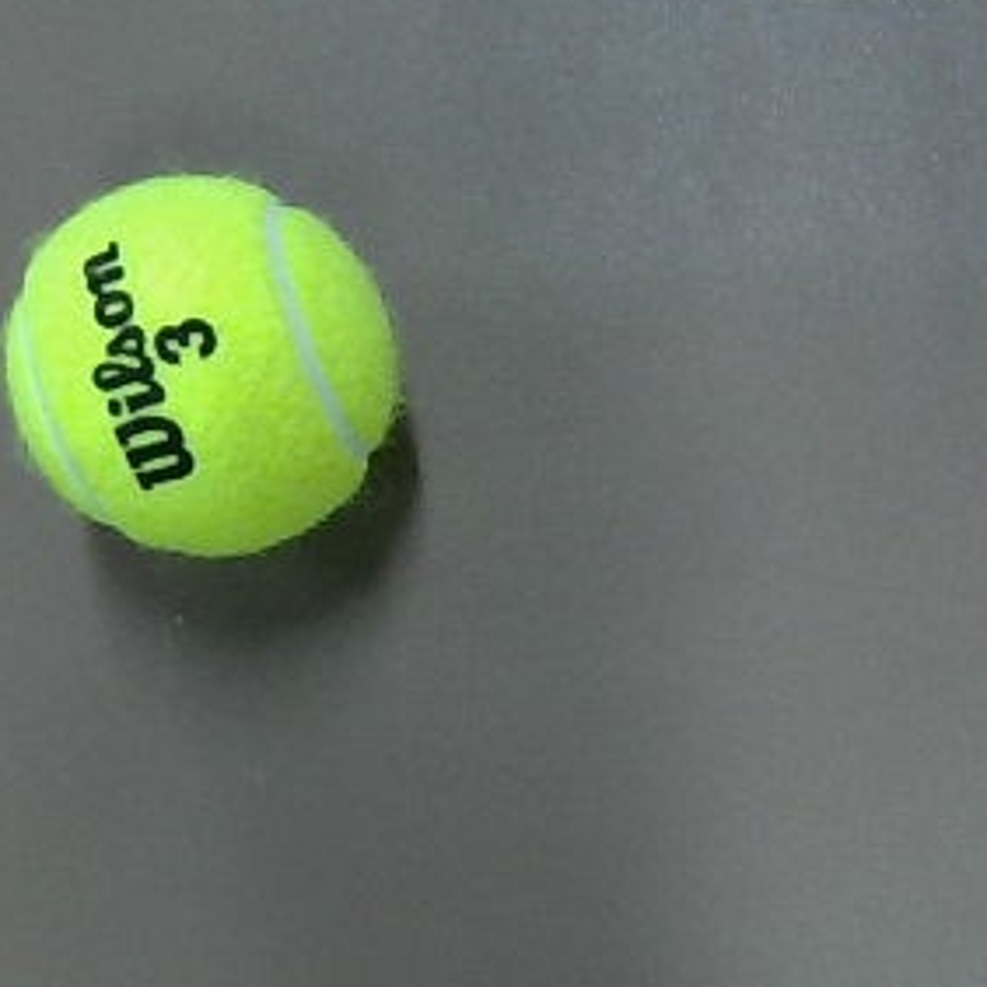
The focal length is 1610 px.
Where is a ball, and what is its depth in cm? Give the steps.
Pixel: (197, 341)
Edges: (24, 278), (372, 452)
Size in the image = sqrt((372 - 24)^2 + (452 - 278)^2) = 389 px
Actual size: about 6.5 cm
Distance from the camera = focal length * actual size / size in the image = 1610 * 6.5 / 389 = 26.9 cm
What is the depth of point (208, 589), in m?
0.334
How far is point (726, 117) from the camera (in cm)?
33.0
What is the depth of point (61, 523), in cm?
33.5
